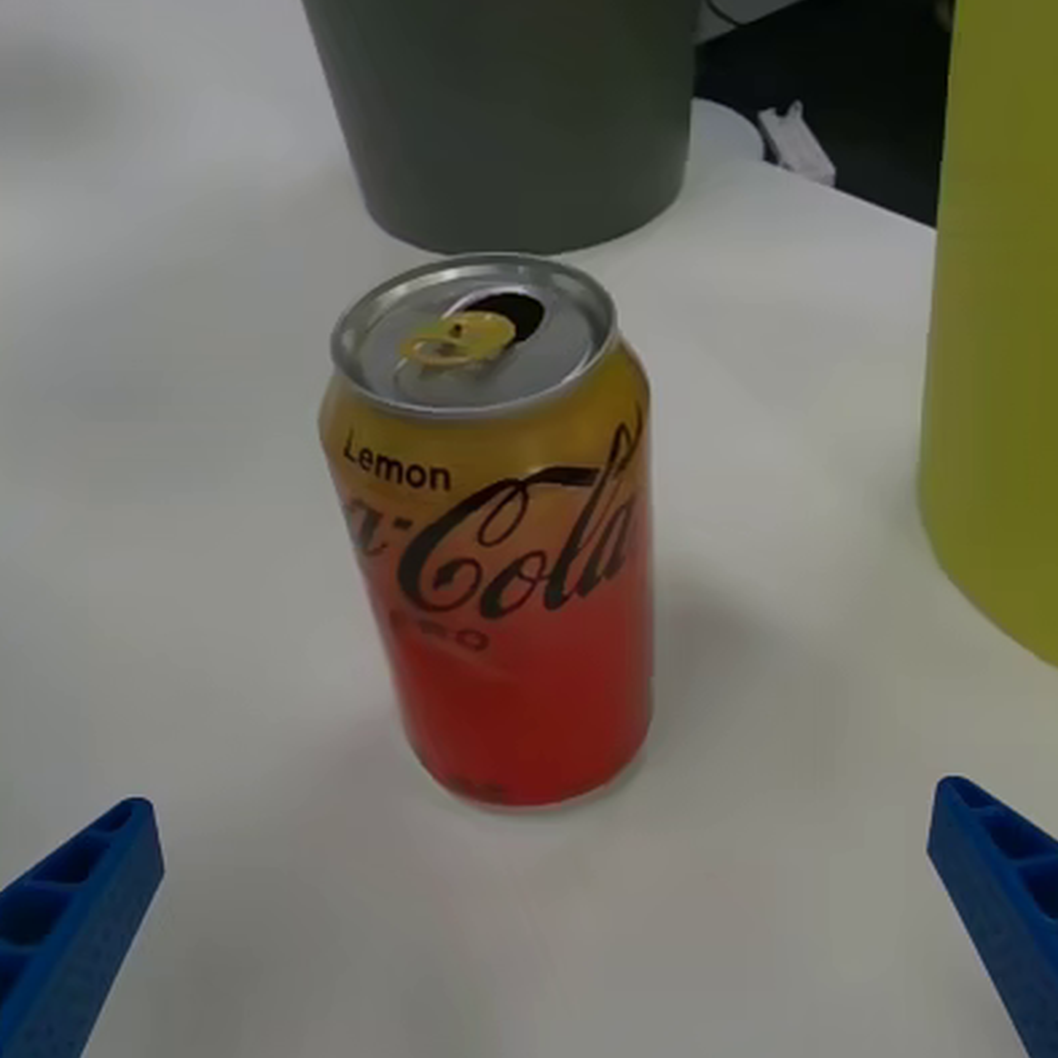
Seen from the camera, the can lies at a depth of 19cm.
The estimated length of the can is 13cm.
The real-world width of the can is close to 6cm.
